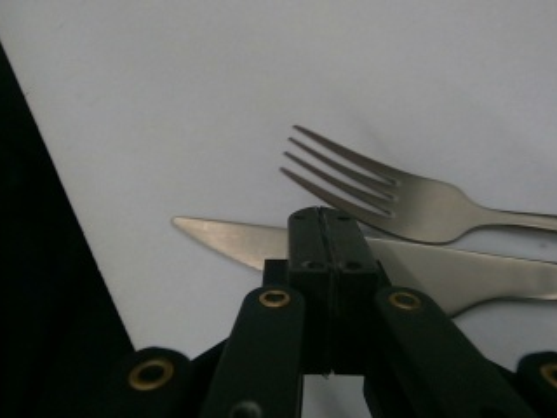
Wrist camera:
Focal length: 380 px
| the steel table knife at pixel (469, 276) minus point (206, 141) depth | -4.1cm. |
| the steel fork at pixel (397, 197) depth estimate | 12.7cm. |
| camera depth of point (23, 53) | 20.4cm. |
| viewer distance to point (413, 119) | 14.1cm. |
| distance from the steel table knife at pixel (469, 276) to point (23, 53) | 23.9cm. |
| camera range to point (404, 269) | 9.4cm. |
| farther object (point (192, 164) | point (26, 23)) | Point (26, 23). |
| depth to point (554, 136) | 12.8cm. |
